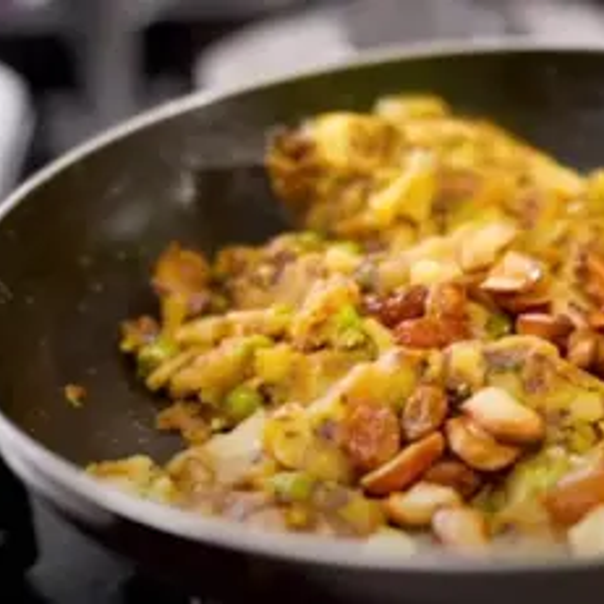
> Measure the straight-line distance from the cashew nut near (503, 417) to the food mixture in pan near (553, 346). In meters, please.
0.041
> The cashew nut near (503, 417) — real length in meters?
0.019
